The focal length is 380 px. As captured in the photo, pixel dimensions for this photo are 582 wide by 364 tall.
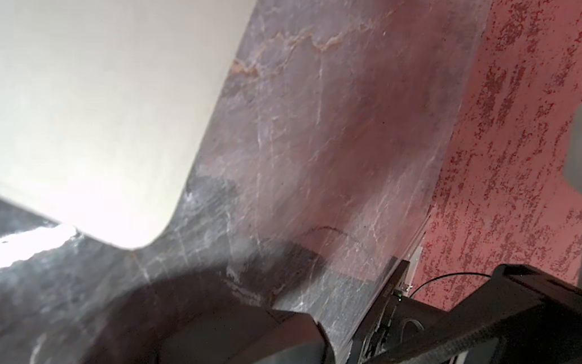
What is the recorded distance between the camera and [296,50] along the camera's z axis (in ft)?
0.421

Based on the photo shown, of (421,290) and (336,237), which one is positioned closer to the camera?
(336,237)

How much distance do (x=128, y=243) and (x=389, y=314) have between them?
0.426m

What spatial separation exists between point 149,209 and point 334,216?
0.523 ft

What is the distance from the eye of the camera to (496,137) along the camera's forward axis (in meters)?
0.698

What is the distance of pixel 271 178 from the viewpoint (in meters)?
0.133

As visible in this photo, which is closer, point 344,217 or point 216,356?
point 216,356

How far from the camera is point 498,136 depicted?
69.8cm

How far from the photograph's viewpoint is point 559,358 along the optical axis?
16.9cm

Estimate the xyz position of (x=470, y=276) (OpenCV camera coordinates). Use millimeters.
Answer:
(296, 160, 747)

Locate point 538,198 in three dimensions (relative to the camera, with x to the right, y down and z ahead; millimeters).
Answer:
(355, 32, 692)

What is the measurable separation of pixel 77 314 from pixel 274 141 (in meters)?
0.082

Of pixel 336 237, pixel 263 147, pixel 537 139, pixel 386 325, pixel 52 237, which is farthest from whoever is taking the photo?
pixel 537 139

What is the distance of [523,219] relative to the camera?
0.704 metres

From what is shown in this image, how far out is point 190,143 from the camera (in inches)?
2.83

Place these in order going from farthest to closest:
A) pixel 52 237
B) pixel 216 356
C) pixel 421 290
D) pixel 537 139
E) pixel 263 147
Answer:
pixel 421 290 → pixel 537 139 → pixel 263 147 → pixel 216 356 → pixel 52 237

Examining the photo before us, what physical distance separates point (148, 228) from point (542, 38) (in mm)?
716

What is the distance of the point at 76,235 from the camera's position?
0.062 metres

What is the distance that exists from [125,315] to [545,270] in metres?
0.761

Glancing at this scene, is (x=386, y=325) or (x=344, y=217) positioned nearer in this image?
(x=344, y=217)

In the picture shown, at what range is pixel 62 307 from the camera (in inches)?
2.43

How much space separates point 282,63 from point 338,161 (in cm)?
8.1

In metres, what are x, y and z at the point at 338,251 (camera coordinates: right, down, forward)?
(0.027, 0.041, 0.245)
